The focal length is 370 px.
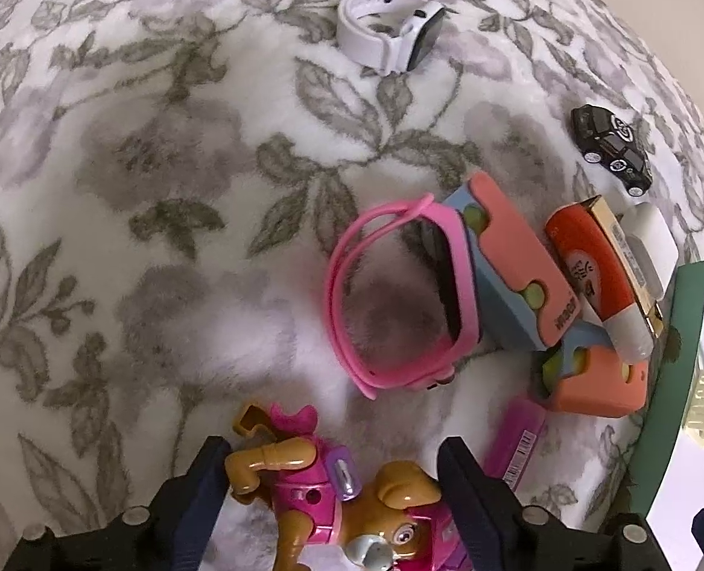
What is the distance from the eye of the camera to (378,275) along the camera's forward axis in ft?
0.444

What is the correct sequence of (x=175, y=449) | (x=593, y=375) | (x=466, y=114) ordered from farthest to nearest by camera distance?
(x=466, y=114)
(x=593, y=375)
(x=175, y=449)

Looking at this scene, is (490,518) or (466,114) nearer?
(490,518)

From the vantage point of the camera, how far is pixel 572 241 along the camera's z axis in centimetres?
14.2

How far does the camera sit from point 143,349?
11.3 cm

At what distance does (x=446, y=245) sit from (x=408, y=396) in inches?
2.23

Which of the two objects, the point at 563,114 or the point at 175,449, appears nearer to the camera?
the point at 175,449

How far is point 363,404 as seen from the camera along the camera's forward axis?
0.126 metres

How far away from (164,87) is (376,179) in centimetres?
10.2

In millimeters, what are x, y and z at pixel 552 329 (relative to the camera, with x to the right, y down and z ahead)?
(78, 14, 128)

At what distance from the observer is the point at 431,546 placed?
0.092 meters

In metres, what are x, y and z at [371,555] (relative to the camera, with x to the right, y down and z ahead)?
(0.007, 0.078, 0.088)

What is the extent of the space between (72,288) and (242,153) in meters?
0.083

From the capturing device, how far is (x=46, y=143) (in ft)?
0.379

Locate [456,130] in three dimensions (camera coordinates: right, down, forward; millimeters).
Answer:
(48, -73, 157)

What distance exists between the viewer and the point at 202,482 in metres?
0.080

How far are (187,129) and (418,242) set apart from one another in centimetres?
10.2

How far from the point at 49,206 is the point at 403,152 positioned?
0.488 ft

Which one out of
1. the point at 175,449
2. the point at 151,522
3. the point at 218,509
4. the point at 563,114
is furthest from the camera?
the point at 563,114

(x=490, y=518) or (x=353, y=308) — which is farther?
(x=353, y=308)

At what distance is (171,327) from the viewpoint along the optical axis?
0.116m

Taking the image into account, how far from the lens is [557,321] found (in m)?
0.129
